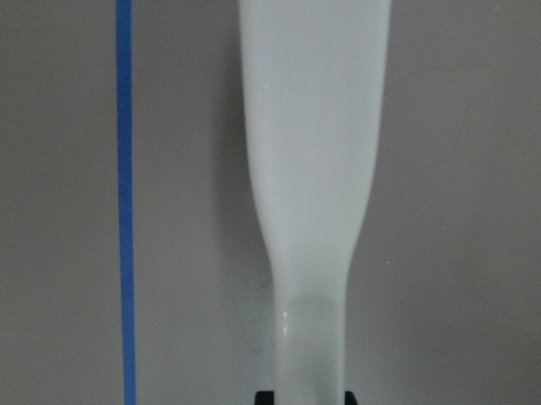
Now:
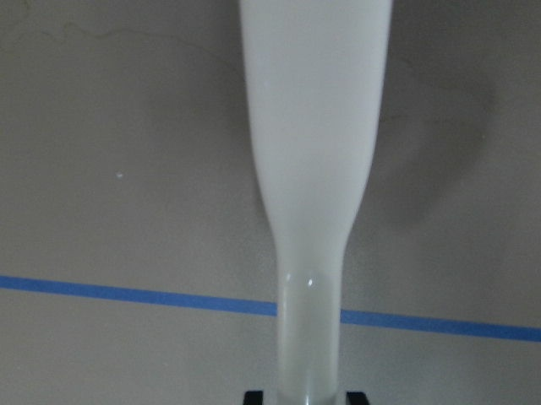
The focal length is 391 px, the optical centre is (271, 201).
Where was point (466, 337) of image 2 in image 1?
out of view
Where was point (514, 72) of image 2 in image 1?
[525, 302]
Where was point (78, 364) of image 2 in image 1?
out of view
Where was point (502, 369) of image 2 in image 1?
out of view
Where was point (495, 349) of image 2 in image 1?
out of view
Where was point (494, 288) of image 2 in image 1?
out of view
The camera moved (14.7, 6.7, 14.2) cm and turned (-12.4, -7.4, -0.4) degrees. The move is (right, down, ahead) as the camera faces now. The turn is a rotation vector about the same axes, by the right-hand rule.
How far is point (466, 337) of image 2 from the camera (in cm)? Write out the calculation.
Match in image 1: out of view, so can't triangulate
Estimated depth: about 21.7 cm
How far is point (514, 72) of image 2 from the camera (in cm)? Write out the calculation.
Match in image 1: (525, 302)
Lens distortion: small
With the camera's turn undone = (525, 302) rotated by (12.4, 7.4, 0.4) degrees = (593, 223)
Shift in y = 223 - 72 = 151 px
Pixels from centre = 223 - 201 = 22 px
Depth = (focal length * move down - pixels from centre * move ahead) / shift = (391 * 6.7 - 22 * 14.2) / 151 = (2619.7 - 312.4) / 151 = 2307.3 / 151 = 15.3 cm
